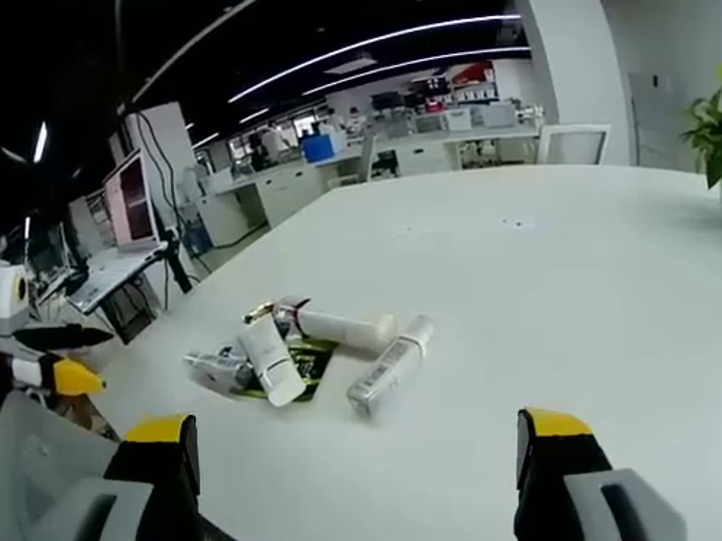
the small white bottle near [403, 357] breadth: 3.5 cm
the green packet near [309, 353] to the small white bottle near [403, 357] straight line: 13.2 cm
